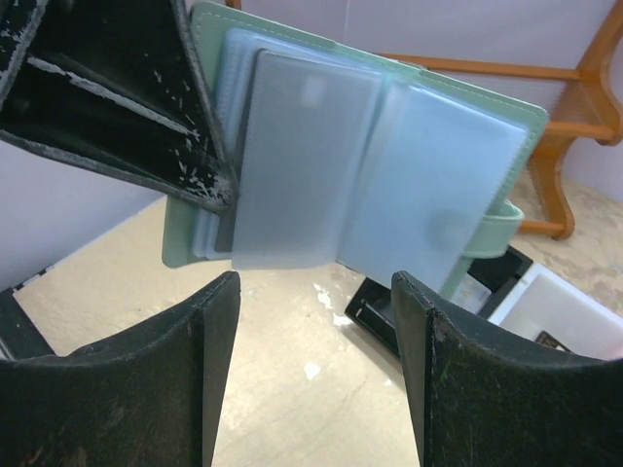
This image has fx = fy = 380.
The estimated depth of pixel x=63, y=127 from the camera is 0.113 m.
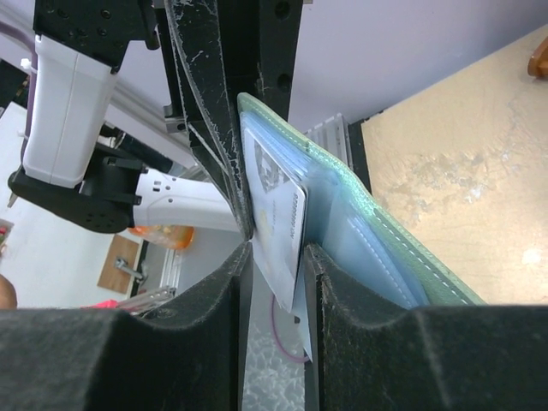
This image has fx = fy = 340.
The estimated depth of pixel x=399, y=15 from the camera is 0.529 m.
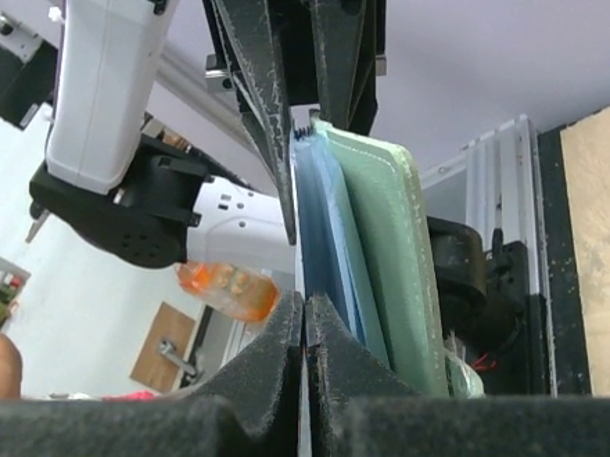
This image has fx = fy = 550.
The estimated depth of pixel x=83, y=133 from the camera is 0.381 m.
